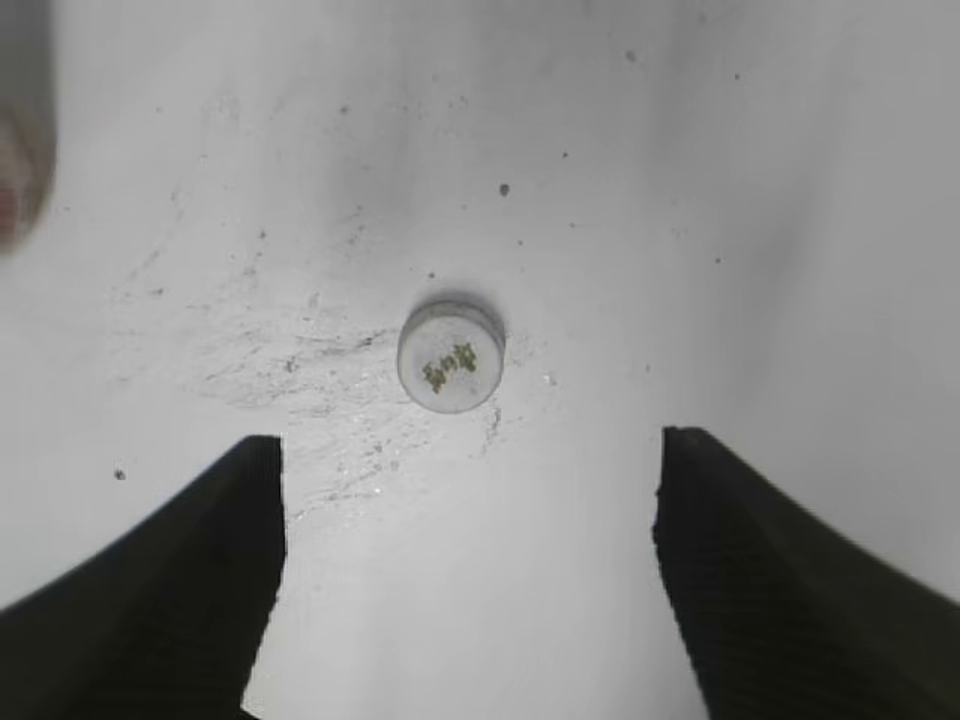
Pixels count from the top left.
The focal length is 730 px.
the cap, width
2.8cm.
